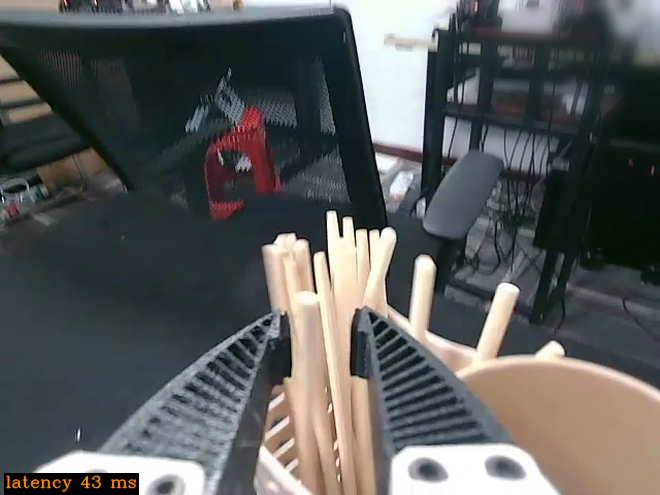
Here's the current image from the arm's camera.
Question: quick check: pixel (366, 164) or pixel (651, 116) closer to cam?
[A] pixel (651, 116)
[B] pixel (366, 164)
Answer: [B] pixel (366, 164)

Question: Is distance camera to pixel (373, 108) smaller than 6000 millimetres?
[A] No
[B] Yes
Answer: [B] Yes

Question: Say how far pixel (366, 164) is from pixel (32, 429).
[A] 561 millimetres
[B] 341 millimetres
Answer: [B] 341 millimetres

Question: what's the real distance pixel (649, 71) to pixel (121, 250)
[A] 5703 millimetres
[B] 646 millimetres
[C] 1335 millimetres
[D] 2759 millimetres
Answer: [C] 1335 millimetres

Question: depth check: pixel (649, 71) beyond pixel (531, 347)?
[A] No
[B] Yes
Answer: [B] Yes

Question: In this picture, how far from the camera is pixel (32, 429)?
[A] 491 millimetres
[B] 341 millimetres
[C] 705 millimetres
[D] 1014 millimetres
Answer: [B] 341 millimetres

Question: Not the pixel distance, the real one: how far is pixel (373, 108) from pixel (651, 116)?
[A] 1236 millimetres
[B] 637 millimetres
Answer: [A] 1236 millimetres

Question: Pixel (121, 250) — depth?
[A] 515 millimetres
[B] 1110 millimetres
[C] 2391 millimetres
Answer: [A] 515 millimetres

